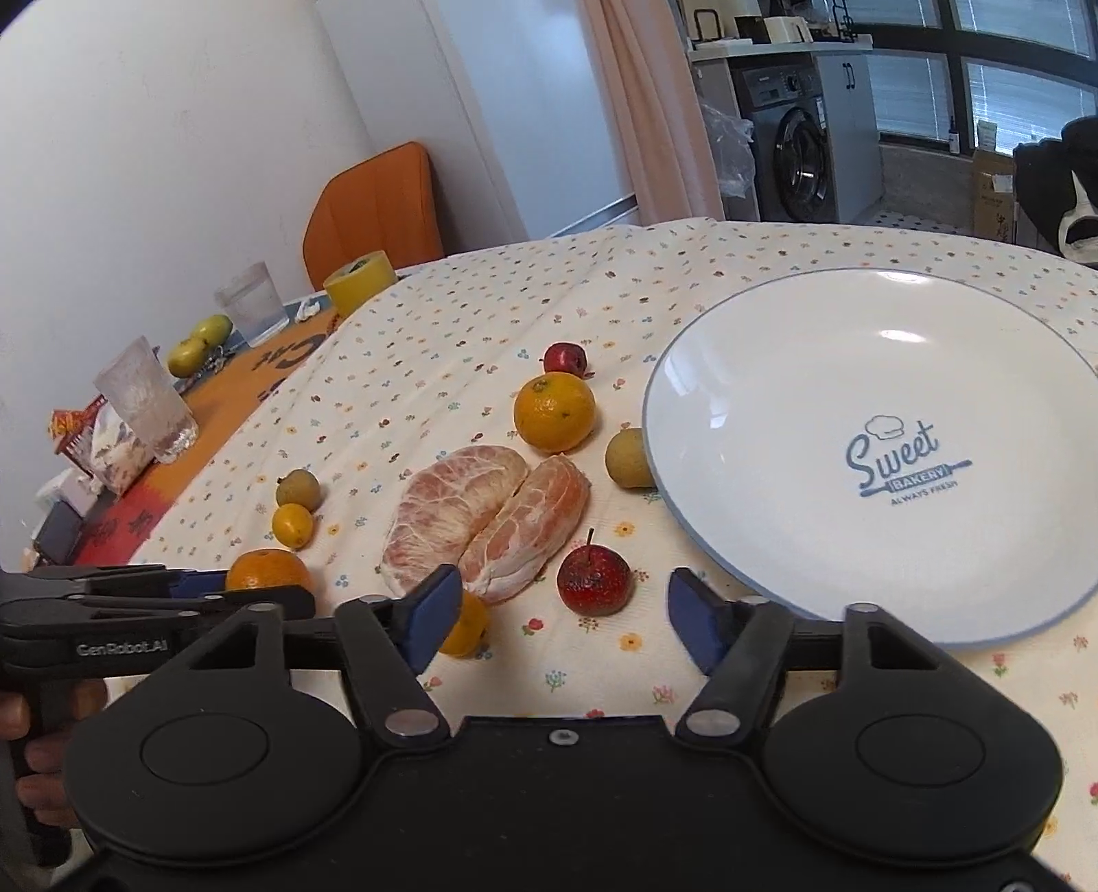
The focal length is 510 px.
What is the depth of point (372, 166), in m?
1.033
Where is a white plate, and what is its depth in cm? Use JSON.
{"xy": [882, 438], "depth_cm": 18.8}
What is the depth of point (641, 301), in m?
0.343
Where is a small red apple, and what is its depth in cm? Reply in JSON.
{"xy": [592, 577], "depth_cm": 16.9}
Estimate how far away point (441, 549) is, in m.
0.211
